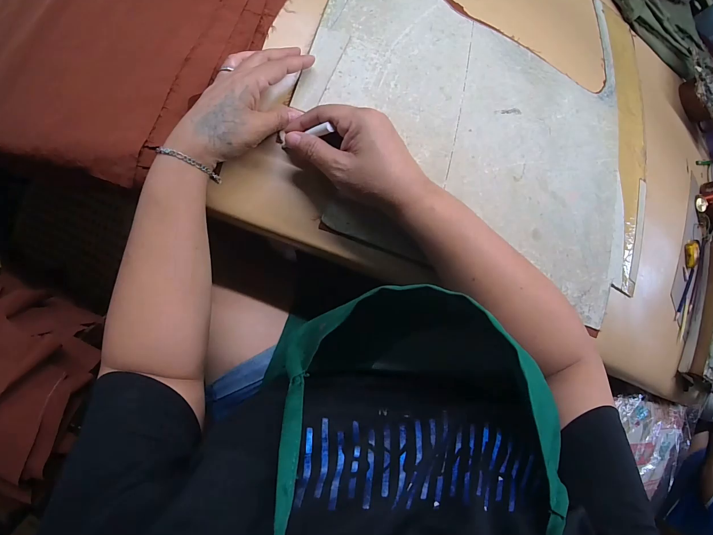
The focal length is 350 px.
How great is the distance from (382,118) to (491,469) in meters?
0.235

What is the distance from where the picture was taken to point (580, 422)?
0.202m

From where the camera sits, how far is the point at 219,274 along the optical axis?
157.8cm

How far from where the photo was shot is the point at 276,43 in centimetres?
28.1

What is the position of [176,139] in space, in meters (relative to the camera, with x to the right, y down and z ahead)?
(-0.126, -0.094, 0.219)

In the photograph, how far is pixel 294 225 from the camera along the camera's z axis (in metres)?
0.288

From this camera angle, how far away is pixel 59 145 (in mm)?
232

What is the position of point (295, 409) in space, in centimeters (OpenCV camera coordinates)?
(-3.0, 7.8, 17.9)

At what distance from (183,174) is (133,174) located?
0.083m

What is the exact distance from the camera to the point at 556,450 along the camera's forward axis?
0.172m

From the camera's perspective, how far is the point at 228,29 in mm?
263

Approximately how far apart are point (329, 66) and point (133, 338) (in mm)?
285

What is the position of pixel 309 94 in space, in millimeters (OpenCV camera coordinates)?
(-36, -153, 284)

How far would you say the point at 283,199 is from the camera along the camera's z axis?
286 mm

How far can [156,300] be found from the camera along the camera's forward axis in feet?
0.720

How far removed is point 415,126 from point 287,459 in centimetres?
28.2
